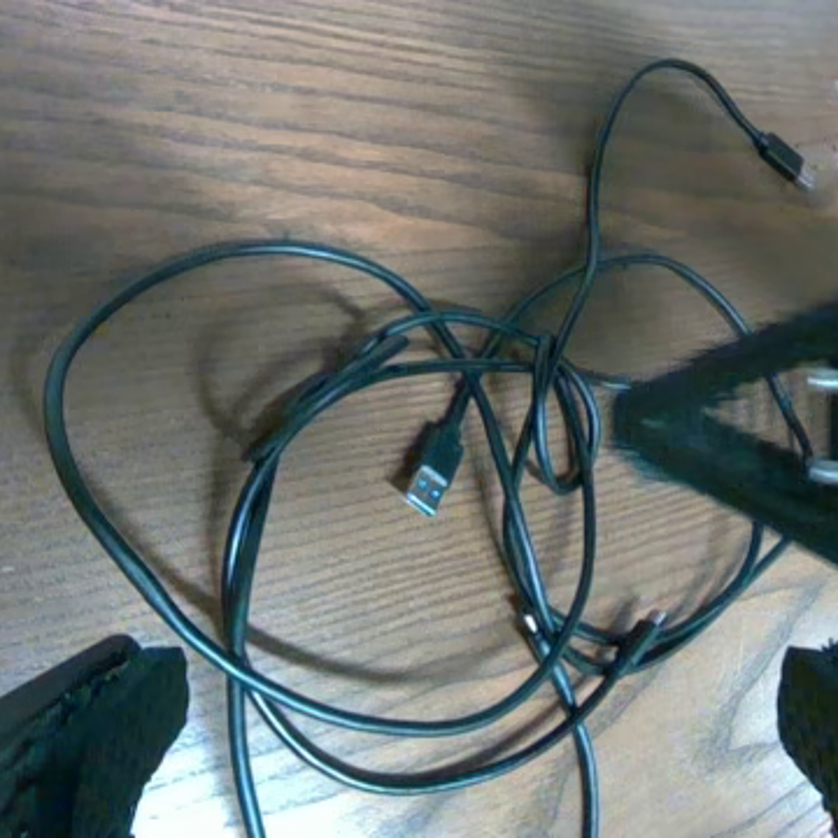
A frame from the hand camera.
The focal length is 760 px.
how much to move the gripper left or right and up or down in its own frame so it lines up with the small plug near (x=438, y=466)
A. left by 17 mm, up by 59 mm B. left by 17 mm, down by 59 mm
B
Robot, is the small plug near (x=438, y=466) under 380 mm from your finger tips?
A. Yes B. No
A
